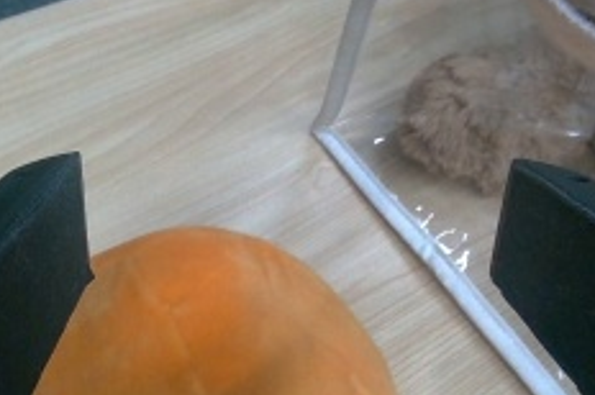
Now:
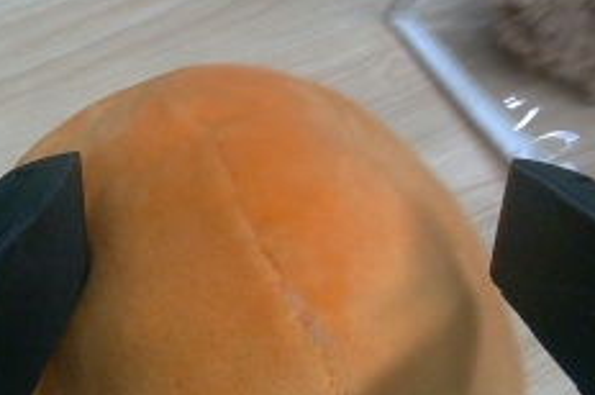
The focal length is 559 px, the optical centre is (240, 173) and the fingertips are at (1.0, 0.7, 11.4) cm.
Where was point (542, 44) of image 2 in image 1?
[437, 155]
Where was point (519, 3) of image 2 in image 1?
[415, 123]
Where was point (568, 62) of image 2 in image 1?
[459, 169]
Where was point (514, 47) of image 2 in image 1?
[415, 157]
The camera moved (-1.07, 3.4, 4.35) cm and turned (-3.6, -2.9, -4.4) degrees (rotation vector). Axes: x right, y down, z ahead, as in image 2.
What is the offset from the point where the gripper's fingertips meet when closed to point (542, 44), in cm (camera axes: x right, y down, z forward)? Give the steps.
Match in image 1: (437, 155)
Lens distortion: small
With the camera's turn undone = (437, 155) rotated by (3.6, 2.9, 4.4) degrees = (472, 136)
Parallax in y = 136 − 44 = 92 px
Pixels from centre = 136 − 173 = -37 px
Depth = (focal length × move down − pixels from centre × move ahead) / parallax = (559 × 3.4 − (-37) × 4.35) / 92 = (1900.6 − (-160.95)) / 92 = 2061.55 / 92 = 22.4 cm
Right of the camera = (x − centre x) × depth / focal length = (542 − 240) × 22.4 / 559 = 12.1 cm
Down from the camera = (y − centre y) × depth / focal length = (44 − 173) × 22.4 / 559 = -5.2 cm
From the fingertips = (right, down, depth) − fingertips = (12.1, -5.2, 22.4) − (1.0, 0.7, 11.4) = (11.1, -5.9, 11.0) cm
Would the fingertips close on that exact spot? no
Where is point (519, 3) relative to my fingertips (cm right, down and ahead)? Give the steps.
Match in image 1: (415, 123)
Lens distortion: small
With the camera's turn undone = (415, 123) rotated by (3.6, 2.9, 4.4) degrees = (453, 101)
Parallax in y = 101 − 3 = 98 px
Pixels from centre = 101 − 173 = -72 px
Depth = (focal length × move down − pixels from centre × move ahead) / parallax = (559 × 3.4 − (-72) × 4.35) / 98 = (1900.6 − (-313.2)) / 98 = 2213.8 / 98 = 22.6 cm
Right of the camera = (x − centre x) × depth / focal length = (519 − 240) × 22.6 / 559 = 11.3 cm
Down from the camera = (y − centre y) × depth / focal length = (3 − 173) × 22.6 / 559 = -6.9 cm
From the fingertips = (right, down, depth) − fingertips = (11.3, -6.9, 22.6) − (1.0, 0.7, 11.4) = (10.3, -7.6, 11.2) cm
Would the fingertips close on that exact spot? no
